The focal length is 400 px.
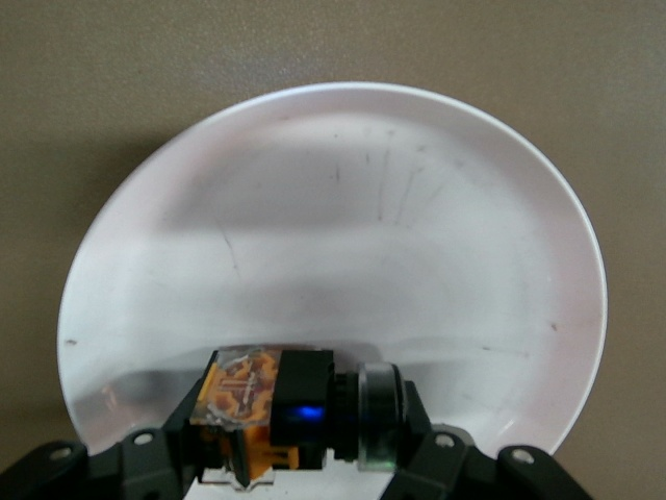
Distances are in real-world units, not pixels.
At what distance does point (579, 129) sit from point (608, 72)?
0.065 ft

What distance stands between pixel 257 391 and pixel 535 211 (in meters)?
0.11

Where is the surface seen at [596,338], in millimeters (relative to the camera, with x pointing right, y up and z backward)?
(94, -31, -144)

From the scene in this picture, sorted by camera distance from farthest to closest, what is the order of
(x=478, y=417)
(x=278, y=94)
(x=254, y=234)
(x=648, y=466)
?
1. (x=648, y=466)
2. (x=478, y=417)
3. (x=254, y=234)
4. (x=278, y=94)

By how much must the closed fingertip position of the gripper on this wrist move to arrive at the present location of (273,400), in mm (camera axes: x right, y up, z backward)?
(-8, 15, 42)

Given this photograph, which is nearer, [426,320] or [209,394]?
[209,394]

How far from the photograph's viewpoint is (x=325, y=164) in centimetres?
12.8

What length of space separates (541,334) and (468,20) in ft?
0.38

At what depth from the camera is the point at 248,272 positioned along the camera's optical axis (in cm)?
13.9

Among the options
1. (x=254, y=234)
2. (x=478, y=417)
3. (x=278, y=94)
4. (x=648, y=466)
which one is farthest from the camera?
(x=648, y=466)

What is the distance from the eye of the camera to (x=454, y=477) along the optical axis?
0.316 feet

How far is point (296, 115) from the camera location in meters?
0.12

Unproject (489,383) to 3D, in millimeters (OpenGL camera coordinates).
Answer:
(63, -54, -165)

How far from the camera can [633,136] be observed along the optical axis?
0.14m

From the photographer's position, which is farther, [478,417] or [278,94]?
[478,417]

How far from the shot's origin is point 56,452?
0.339ft

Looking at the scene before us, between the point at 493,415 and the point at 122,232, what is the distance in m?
0.16

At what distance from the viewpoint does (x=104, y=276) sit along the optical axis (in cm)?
12.4

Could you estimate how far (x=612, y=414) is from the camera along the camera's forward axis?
0.18 metres

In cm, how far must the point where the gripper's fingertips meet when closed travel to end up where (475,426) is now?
7.2

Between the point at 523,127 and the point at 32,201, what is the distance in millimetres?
163

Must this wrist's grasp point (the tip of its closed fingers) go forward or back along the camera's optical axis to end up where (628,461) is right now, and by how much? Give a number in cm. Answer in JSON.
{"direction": "forward", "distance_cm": 3.0}

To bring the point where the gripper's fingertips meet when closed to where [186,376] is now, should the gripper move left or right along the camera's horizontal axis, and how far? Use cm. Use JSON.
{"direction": "left", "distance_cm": 4.4}

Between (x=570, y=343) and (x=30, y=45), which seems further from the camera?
(x=570, y=343)

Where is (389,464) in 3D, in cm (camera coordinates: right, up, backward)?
(1.7, -6.7, -12.5)

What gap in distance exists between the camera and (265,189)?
12.9 cm

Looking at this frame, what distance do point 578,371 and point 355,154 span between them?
117mm
